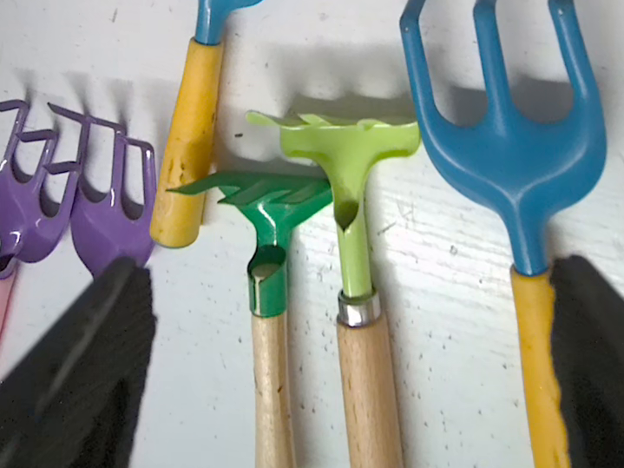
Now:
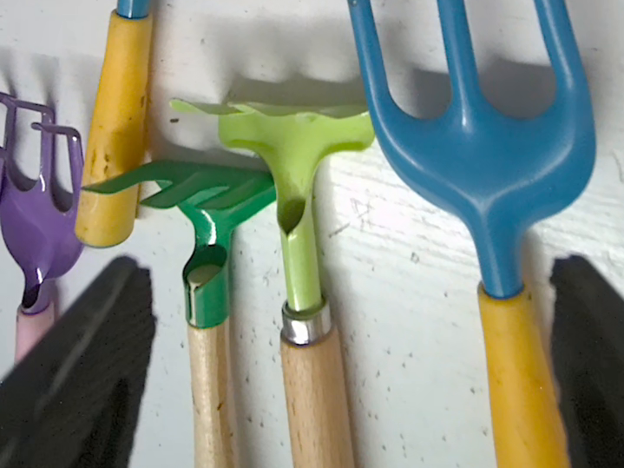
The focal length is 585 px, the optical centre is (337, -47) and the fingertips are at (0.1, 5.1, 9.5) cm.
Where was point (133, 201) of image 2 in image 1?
[200, 206]
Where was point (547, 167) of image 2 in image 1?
[568, 163]
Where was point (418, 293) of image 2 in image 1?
[457, 281]
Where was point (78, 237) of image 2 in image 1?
[151, 239]
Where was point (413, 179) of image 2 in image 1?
[454, 178]
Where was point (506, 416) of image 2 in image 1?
[536, 380]
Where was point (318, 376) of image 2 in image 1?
[371, 355]
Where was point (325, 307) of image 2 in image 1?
[375, 296]
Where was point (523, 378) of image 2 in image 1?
[549, 345]
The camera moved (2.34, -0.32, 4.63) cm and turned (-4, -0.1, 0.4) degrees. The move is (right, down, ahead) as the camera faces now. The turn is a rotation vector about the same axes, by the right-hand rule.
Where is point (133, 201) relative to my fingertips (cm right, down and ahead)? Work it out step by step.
Match in image 1: (200, 206)
Lens distortion: small
Without the rotation = (200, 206) rotated by (4, 0.1, -0.4) degrees = (206, 160)
Disparity in x = 206 - 133 = 73 px
Pixels from centre = 206 - 337 = -131 px
Depth = (focal length · move right - pixels from centre · move ahead) / disparity = (585 · 2.34 - (-131) · 4.63) / 73 = (1368.9 - (-606.53)) / 73 = 1975.43 / 73 = 27.1 cm
Right of the camera ≈ -9.5 cm
Down from the camera ≈ 10.7 cm
From the fingertips = (right, down, depth) - fingertips = (-9.5, 10.7, 27.1) - (0.1, 5.1, 9.5) = (-9.6, 5.6, 17.6) cm
Is that point where the fingertips would close? no
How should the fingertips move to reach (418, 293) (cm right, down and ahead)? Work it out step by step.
Match in image 1: (457, 281)
Lens distortion: small
Without the rotation = (457, 281) rotated by (4, 0.1, -0.4) degrees = (456, 229)
Disparity in y = 229 - 293 = -64 px
Pixels from centre = 229 - (-47) = 276 px
Depth = (focal length · move down - pixels from centre · move ahead) / disparity = (585 · (-0.32) - 276 · 4.63) / (-64) = (-187.2 - 1277.88) / (-64) = -1465.08 / (-64) = 22.9 cm
Right of the camera ≈ 3.2 cm
Down from the camera ≈ 12.3 cm
From the fingertips = (right, down, depth) - fingertips = (3.2, 12.3, 22.9) - (0.1, 5.1, 9.5) = (3.1, 7.2, 13.4) cm
Is that point where the fingertips would close? no
